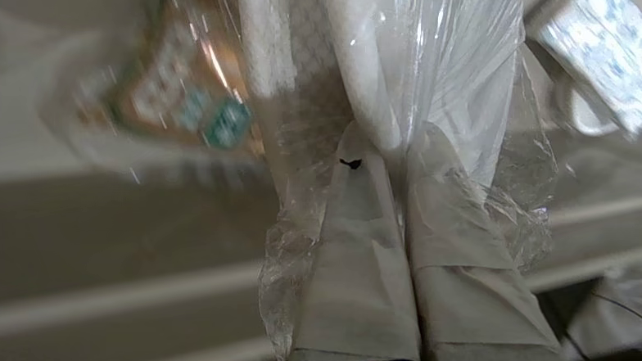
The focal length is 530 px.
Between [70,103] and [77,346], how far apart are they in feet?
0.645

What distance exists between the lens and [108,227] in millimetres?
439

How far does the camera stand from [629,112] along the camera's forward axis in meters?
0.587

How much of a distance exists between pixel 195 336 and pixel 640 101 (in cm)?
53.8

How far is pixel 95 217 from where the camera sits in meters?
0.445

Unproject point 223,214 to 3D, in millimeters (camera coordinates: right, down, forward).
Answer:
(-84, 29, 473)

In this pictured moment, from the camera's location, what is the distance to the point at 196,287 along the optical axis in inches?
15.82

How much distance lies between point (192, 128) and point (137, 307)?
0.466 ft

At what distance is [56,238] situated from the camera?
1.371 feet

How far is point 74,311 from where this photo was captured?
369 millimetres

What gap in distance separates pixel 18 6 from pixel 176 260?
0.219m

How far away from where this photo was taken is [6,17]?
38.9 cm

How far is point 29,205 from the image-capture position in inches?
17.39

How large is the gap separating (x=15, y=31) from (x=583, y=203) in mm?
554

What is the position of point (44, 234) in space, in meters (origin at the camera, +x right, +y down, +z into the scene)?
(-0.213, 0.041, 0.421)

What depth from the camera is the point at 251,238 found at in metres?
0.453

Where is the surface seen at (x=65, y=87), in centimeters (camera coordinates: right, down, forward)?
(-20.3, -7.5, 42.9)

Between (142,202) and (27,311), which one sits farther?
(142,202)

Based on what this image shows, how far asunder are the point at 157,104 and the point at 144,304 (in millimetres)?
148
